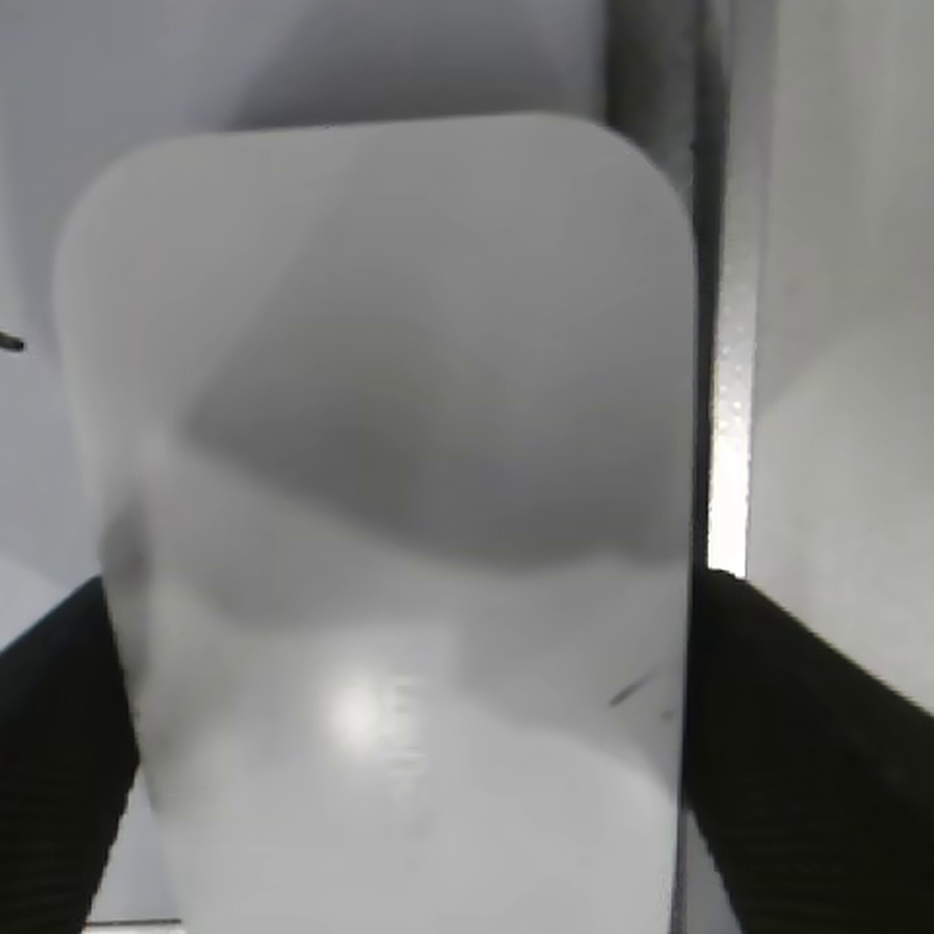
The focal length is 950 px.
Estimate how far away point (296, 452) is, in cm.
9.3
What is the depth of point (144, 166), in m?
0.089
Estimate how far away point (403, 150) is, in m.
0.087
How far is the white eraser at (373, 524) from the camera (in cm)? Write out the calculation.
Physical span ≈ 5.9 cm
Edges: (102, 524), (687, 524)
Span in pixels = 687 − 102 = 585 px
Depth = focal length × physical span ÷ span in pixels = 950 × 5.9 ÷ 585 = 9.6 cm
